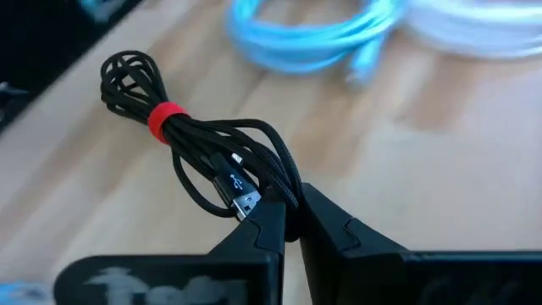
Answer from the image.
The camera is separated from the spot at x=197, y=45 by 24 centimetres.
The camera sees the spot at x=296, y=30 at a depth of 18 centimetres.
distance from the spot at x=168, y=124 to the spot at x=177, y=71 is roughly 12 centimetres
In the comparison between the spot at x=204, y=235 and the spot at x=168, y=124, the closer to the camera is the spot at x=168, y=124.
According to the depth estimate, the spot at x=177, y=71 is 23 centimetres from the camera.
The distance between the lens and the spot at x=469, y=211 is 14 centimetres.
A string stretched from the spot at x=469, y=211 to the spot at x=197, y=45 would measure 23 centimetres.
